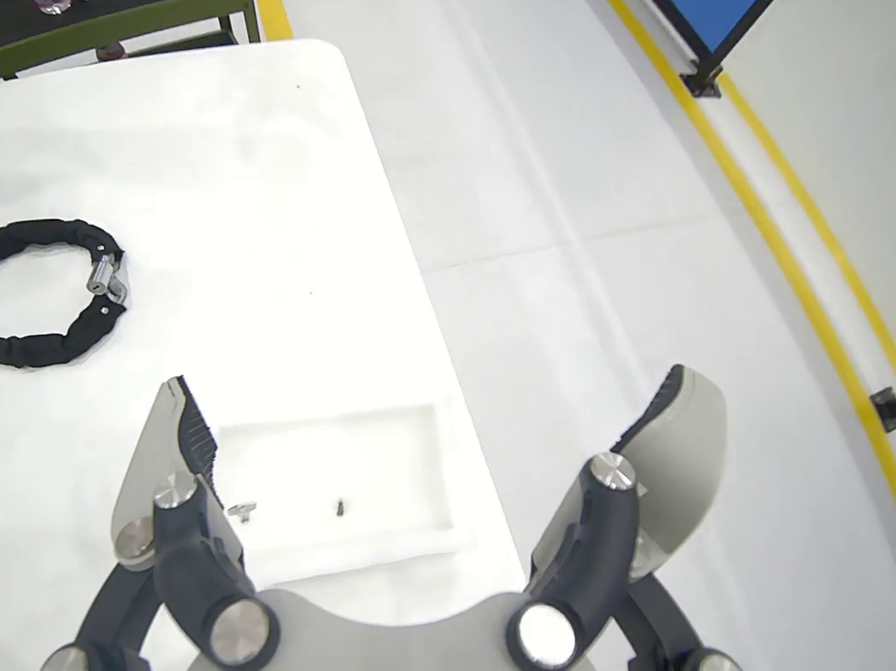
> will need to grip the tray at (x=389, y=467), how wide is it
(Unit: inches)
7.5 inches.
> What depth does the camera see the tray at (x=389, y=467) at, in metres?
0.420 metres.
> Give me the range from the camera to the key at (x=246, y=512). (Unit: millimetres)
391 millimetres.
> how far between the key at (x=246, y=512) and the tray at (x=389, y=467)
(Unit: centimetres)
14.4 centimetres.
